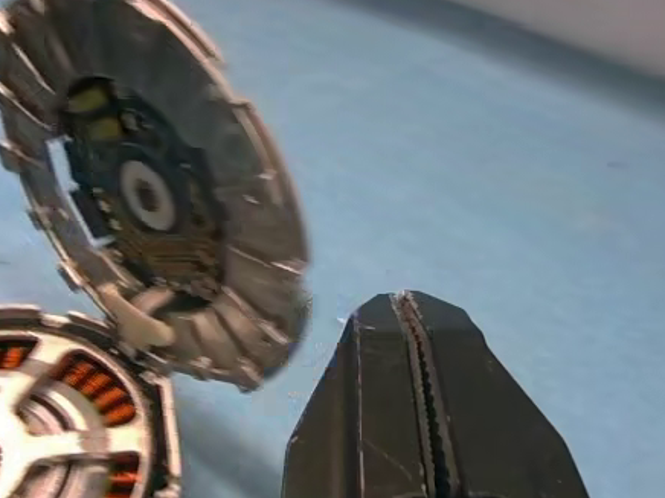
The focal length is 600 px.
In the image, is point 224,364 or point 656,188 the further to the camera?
point 656,188

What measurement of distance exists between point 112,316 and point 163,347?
18mm

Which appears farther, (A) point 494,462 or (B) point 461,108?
(B) point 461,108

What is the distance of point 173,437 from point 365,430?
9.3 cm

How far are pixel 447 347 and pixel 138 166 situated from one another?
82mm

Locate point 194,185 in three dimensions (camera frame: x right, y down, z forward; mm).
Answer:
(-27, -13, 119)

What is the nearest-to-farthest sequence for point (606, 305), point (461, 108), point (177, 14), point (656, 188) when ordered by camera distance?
1. point (177, 14)
2. point (606, 305)
3. point (656, 188)
4. point (461, 108)

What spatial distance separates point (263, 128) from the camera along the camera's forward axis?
0.335ft

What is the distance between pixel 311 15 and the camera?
0.51 metres

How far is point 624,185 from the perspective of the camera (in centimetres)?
34.6

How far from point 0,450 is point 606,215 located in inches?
11.47

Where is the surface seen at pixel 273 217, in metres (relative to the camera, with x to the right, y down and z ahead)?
(-0.011, -0.006, 0.109)

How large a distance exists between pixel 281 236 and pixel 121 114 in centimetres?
4.5

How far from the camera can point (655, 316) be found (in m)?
0.26

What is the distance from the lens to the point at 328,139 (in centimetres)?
34.3

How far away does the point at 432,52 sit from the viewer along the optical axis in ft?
1.56

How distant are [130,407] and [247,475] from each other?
0.04 metres

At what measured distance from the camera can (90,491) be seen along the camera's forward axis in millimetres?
133

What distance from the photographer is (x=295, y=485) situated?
0.211 ft

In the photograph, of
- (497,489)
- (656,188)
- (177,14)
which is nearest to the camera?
(497,489)

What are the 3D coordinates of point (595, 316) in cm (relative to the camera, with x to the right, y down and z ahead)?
(11.0, 2.8, 25.0)

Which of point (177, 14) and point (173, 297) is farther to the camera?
point (173, 297)

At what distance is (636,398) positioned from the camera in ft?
0.71
